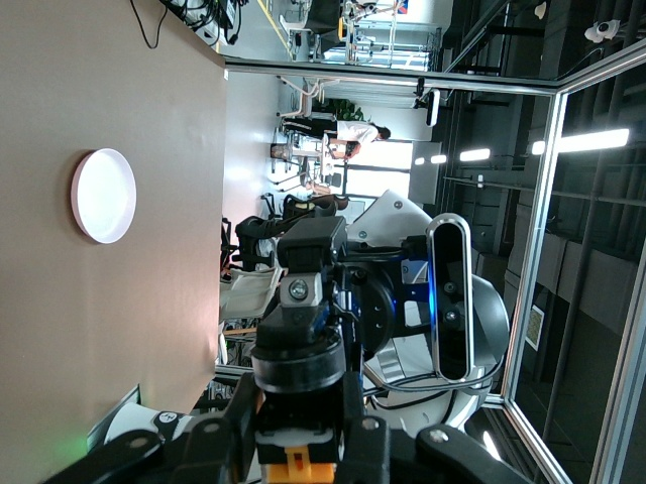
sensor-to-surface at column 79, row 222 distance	70 cm
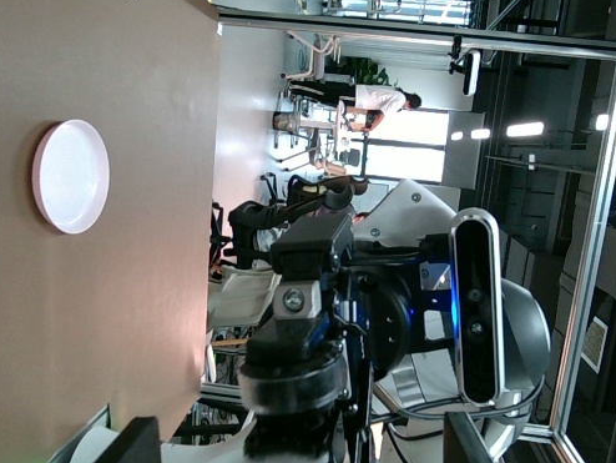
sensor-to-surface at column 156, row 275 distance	119 cm
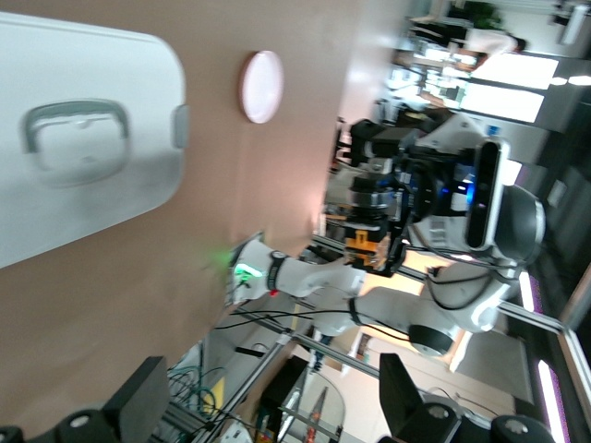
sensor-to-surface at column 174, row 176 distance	57 cm
